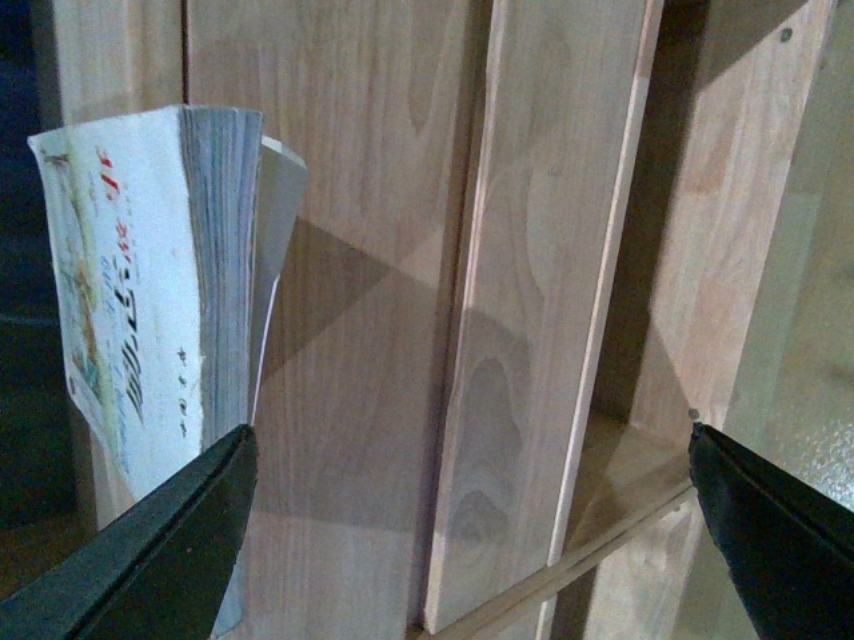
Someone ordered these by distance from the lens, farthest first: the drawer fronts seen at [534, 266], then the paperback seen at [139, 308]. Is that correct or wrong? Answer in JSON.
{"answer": "correct"}
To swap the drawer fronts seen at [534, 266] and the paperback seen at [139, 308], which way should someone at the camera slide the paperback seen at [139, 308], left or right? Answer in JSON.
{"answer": "right"}
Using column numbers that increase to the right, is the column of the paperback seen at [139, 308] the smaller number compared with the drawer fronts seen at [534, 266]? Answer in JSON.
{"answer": "yes"}
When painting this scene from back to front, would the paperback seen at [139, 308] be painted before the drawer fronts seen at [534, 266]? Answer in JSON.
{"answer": "no"}
